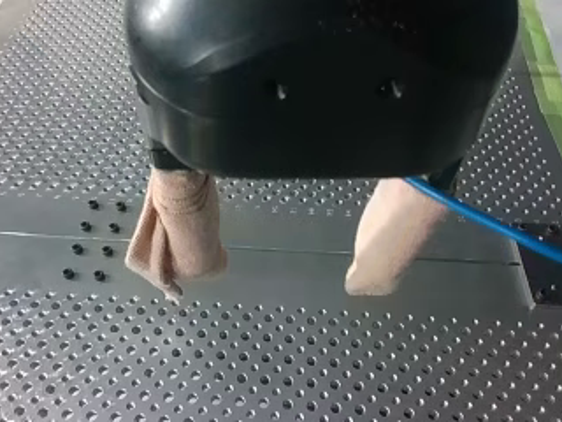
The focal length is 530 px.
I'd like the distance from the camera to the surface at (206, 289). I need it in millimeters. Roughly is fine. 509
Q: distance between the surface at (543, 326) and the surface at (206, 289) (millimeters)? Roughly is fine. 314
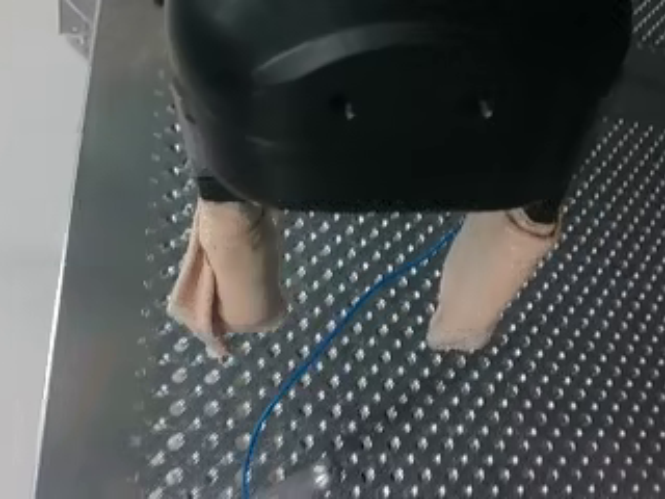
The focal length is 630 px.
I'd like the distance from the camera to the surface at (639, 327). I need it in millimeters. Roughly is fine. 534
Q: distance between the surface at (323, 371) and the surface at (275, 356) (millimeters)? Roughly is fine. 34
